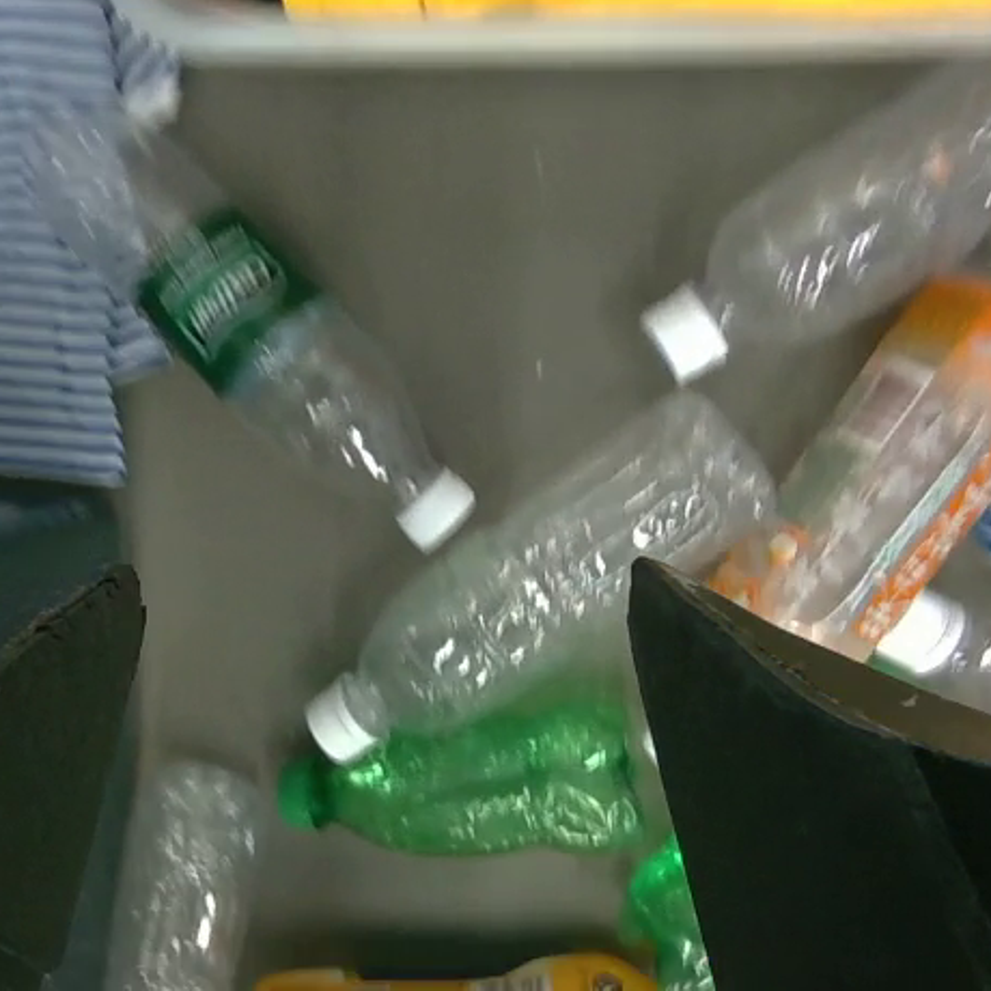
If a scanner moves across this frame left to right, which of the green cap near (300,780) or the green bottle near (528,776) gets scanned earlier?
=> the green cap
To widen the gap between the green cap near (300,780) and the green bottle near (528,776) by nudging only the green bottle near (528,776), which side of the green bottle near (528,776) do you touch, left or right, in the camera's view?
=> left
